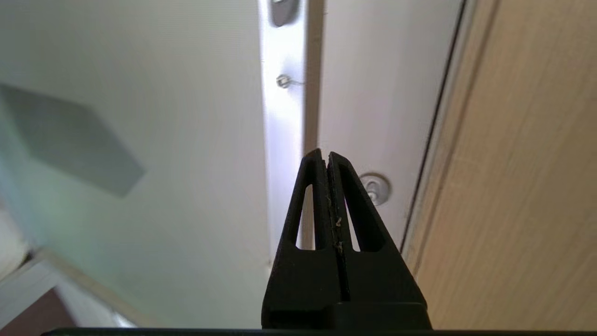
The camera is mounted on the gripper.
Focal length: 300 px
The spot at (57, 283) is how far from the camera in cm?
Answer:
I'd say 65.1 cm.
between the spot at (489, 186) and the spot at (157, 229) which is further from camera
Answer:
the spot at (157, 229)
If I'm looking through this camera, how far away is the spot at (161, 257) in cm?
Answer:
Roughly 41.6 cm from the viewpoint.
